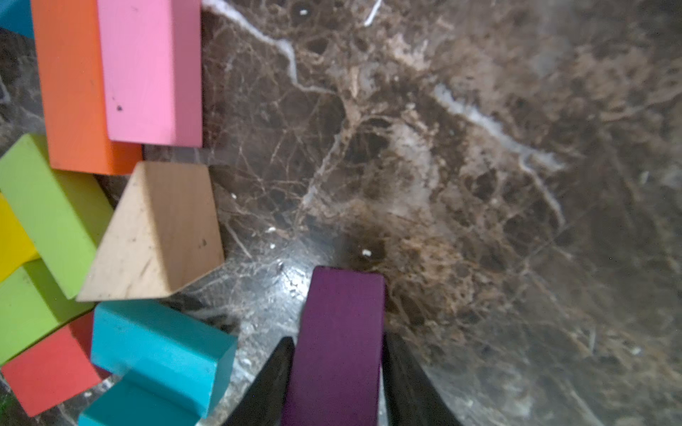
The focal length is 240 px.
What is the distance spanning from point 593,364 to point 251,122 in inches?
5.90

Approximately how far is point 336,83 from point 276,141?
0.030 m

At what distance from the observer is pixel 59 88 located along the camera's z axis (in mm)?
89

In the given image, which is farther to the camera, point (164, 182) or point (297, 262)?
point (297, 262)

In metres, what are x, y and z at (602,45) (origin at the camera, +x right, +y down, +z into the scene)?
(0.078, -0.046, 0.071)

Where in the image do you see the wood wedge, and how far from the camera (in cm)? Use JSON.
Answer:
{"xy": [158, 233], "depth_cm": 7.5}

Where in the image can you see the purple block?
[340,340]

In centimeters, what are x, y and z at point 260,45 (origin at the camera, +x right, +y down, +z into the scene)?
(-2.9, -5.7, 8.8)

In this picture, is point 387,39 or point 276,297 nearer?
point 387,39

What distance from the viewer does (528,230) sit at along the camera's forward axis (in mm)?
82

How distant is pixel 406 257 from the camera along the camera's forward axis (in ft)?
0.298

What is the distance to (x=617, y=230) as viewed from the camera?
0.254ft

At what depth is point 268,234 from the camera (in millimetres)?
99

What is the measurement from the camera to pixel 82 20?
83mm

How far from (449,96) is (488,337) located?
83 mm

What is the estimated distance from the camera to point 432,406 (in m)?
0.061

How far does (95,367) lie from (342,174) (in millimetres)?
140

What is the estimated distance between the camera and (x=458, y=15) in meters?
0.076

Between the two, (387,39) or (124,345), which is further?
(124,345)
